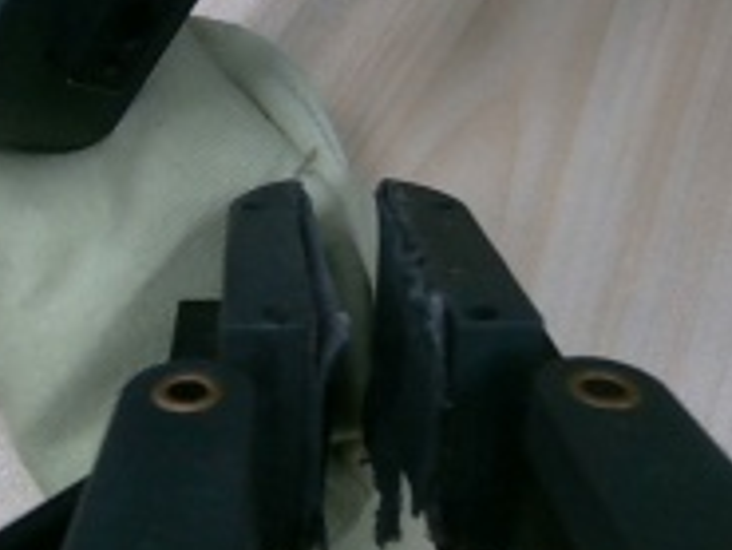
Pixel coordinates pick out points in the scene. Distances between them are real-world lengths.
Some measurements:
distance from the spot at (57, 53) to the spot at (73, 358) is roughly 0.034 m
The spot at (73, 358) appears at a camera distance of 0.094 m.
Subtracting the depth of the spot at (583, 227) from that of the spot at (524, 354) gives -0.070 m.
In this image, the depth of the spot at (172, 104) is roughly 0.097 m.
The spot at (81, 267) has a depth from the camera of 0.095 m.
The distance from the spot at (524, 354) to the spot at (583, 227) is 0.075 m.
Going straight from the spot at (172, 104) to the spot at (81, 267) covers 0.021 m.
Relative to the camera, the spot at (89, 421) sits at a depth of 0.095 m.
